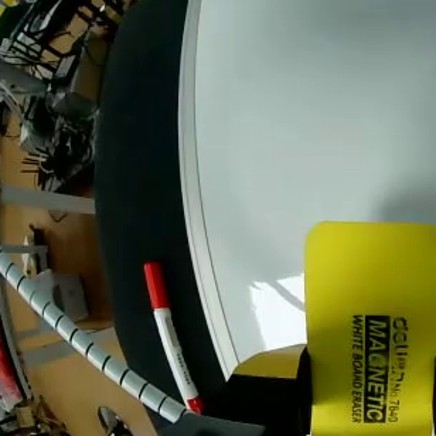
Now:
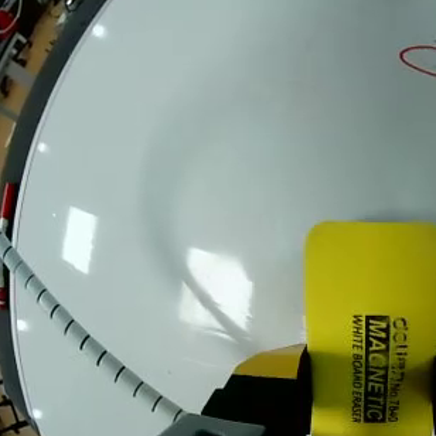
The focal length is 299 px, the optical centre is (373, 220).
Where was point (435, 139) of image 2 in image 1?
out of view
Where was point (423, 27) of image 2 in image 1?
out of view
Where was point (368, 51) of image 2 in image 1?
out of view
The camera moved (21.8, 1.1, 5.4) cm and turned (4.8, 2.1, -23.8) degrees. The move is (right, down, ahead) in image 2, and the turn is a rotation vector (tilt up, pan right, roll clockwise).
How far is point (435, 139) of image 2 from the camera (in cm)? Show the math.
In image 1: out of view, so can't triangulate
Depth ≈ 15.1 cm
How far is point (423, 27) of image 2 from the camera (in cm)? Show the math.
In image 1: out of view, so can't triangulate
Depth ≈ 16.3 cm
